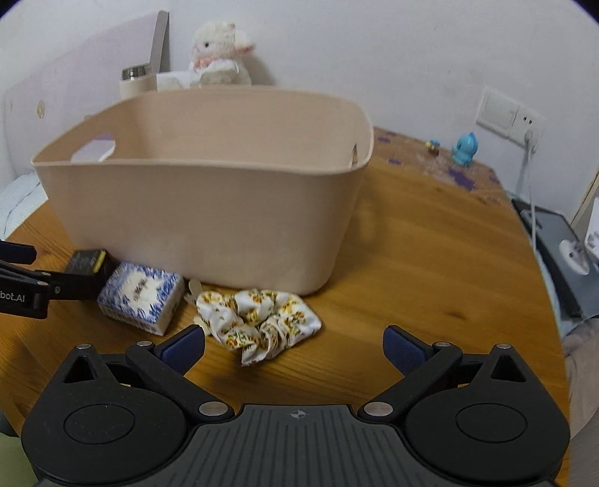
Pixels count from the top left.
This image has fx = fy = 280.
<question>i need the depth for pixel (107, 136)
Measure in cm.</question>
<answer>26.1 cm</answer>
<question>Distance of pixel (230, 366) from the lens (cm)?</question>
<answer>18.0 cm</answer>
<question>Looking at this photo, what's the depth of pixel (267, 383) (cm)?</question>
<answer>17.5 cm</answer>
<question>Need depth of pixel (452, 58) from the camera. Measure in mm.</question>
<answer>393 mm</answer>
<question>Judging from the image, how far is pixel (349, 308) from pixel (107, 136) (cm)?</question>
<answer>34.2 cm</answer>
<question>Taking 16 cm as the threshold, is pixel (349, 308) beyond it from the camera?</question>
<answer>yes</answer>
